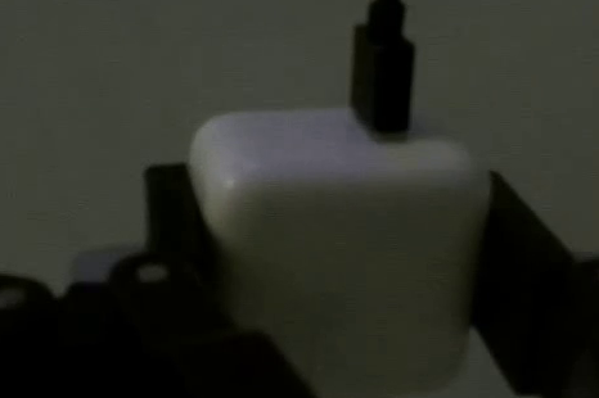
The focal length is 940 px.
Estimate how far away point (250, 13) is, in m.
0.223
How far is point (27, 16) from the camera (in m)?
0.224
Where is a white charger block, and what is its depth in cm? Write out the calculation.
Pixel: (346, 209)
Edge pixels: (218, 262), (476, 252)
Size in the image = √((476 − 218)² + (262 − 252)²) = 258 px
Physical size ≈ 4.2 cm
Distance = focal length × physical size / size in the image = 940 × 4.2 / 258 = 15.3 cm
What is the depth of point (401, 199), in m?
0.148
